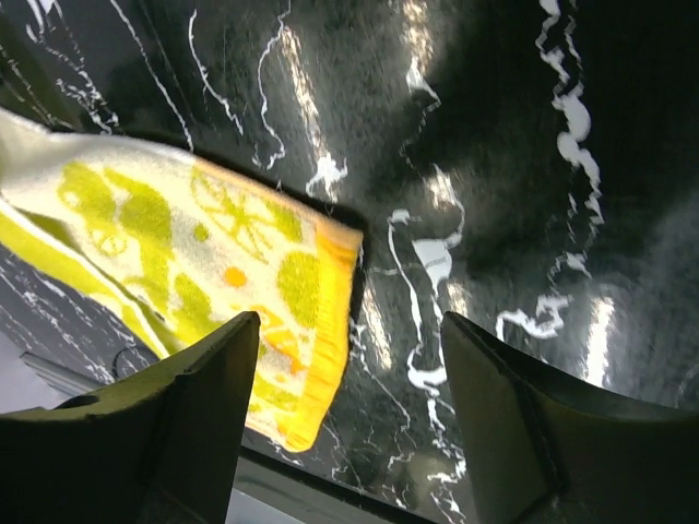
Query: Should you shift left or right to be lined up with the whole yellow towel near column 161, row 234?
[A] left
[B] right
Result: A
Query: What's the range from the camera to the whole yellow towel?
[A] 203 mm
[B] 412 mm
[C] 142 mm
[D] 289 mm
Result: A
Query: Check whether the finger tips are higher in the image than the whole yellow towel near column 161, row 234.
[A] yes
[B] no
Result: B
